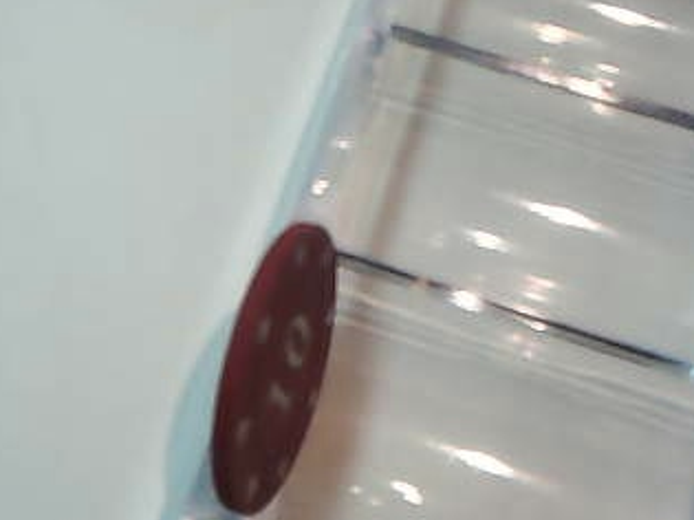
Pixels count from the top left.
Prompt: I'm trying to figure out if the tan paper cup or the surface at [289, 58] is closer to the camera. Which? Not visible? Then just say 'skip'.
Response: skip

Prompt: closer one? the red chip / the surface at [84, 18]
Not visible? Then just say 'skip'.
Response: red chip

